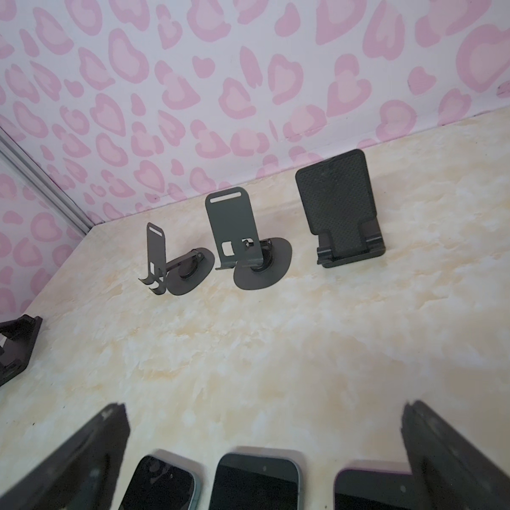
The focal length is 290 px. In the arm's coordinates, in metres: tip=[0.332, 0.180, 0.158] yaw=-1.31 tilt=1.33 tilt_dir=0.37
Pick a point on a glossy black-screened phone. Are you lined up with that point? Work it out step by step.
Glossy black-screened phone: at (365, 489)
Going straight down, the gripper lands at: (354, 501)
Error right in the picture ≈ 0.009 m
Error up in the picture ≈ 0.005 m
Picture right, in the arm's axes = (cos(yaw), sin(yaw)) = (cos(-1.31), sin(-1.31)) = (0.258, -0.966)
Picture up, in the arm's axes = (-sin(yaw), cos(yaw)) = (0.966, 0.258)
Move = error right × picture right + error up × picture up = 0.009 × (0.258, -0.966) + 0.005 × (0.966, 0.258) = (0.007, -0.007) m
Target = tip + move = (0.332, 0.180) + (0.007, -0.007) = (0.339, 0.173) m
Distance to move = √(0.007² + (-0.007)²) = 0.010 m
Lined up (within 0.02 m)? 0.010 < 0.02, so yes
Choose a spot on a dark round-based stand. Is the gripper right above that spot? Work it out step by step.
Dark round-based stand: at (252, 279)
Going straight down, the gripper lands at: (354, 501)
Error right in the picture ≈ -0.077 m
Error up in the picture ≈ 0.216 m
Picture right, in the arm's axes = (cos(yaw), sin(yaw)) = (cos(-1.31), sin(-1.31)) = (0.258, -0.966)
Picture up, in the arm's axes = (-sin(yaw), cos(yaw)) = (0.966, 0.258)
Move = error right × picture right + error up × picture up = -0.077 × (0.258, -0.966) + 0.216 × (0.966, 0.258) = (0.189, 0.130) m
Target = tip + move = (0.332, 0.180) + (0.189, 0.130) = (0.521, 0.310) m
Distance to move = √(0.189² + 0.130²) = 0.229 m
Lined up (within 0.02 m)? 0.229 ≥ 0.02, so no
